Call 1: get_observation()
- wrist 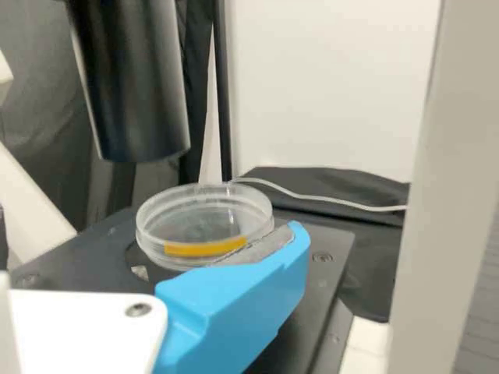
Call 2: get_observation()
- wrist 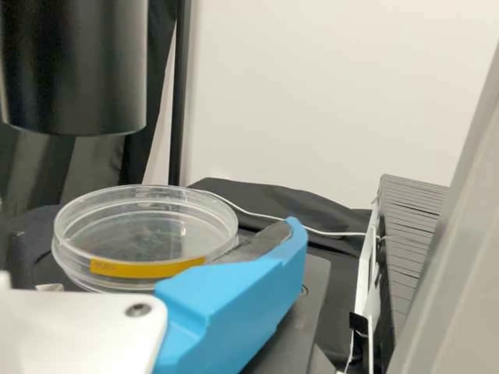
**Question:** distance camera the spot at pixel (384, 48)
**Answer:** about 68.5 centimeters

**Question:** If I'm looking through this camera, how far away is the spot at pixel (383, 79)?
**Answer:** about 70.5 centimeters

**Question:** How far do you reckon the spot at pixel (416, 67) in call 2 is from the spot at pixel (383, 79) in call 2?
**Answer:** about 6.1 centimeters

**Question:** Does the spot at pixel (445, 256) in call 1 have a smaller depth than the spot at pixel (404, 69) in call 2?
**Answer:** yep

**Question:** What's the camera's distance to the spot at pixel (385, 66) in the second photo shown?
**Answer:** about 69.6 centimeters

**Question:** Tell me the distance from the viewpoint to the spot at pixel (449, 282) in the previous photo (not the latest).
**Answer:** about 11.8 centimeters

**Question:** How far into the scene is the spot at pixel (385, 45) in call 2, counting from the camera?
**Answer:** about 68.2 centimeters

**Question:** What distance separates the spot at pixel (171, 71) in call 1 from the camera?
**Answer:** about 15.4 centimeters

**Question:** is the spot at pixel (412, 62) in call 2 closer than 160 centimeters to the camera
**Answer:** yep

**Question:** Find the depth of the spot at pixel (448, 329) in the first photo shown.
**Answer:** about 12.3 centimeters

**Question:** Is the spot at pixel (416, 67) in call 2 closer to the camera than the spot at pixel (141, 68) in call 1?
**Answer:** nope

